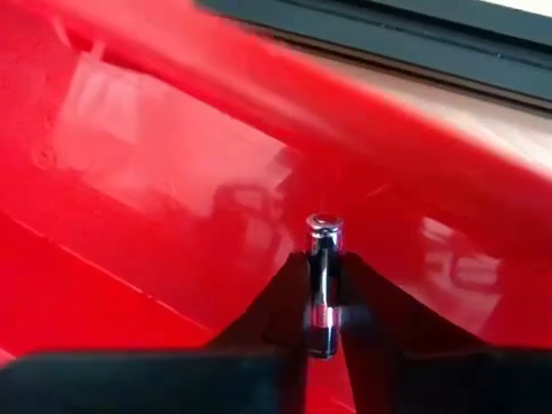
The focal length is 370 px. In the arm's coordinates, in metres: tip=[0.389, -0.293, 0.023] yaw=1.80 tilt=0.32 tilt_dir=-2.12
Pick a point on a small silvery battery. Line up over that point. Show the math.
Small silvery battery: pixel (322, 282)
Where the gripper would land: (334, 253)
Error right in the image ≈ 0.000 m
Error up in the image ≈ 0.000 m
Image right, in the arm's axes = (cos(yaw), sin(yaw)) = (cos(1.80), sin(1.80)) = (-0.227, 0.974)
Image up, in the arm's axes = (-sin(yaw), cos(yaw)) = (-0.974, -0.227)
Move = error right × image right + error up × image up = 0.000 × (-0.227, 0.974) + 0.000 × (-0.974, -0.227) = (0.000, 0.000) m
Goal = tip + move = (0.389, -0.293) + (0.000, 0.000) = (0.389, -0.293) m
Distance to move = √(0.000² + 0.000²) = 0.000 m
Lined up already (within 0.02 m)? 0.000 < 0.02, so yes
